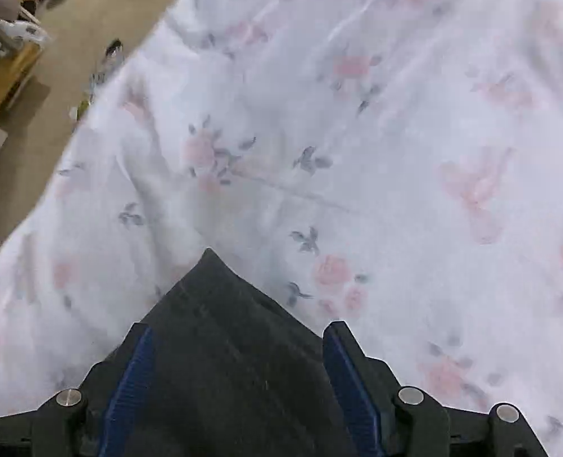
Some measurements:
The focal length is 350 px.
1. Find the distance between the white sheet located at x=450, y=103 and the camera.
0.186 metres.
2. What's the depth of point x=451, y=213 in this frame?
About 0.172 metres.
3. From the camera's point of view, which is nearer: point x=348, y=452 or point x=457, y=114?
Should be point x=348, y=452.
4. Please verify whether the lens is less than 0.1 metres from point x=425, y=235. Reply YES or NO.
NO.
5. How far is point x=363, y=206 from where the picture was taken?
The camera is 0.182 metres from point x=363, y=206.
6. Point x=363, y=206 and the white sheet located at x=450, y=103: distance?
Around 0.090 metres, point to point.
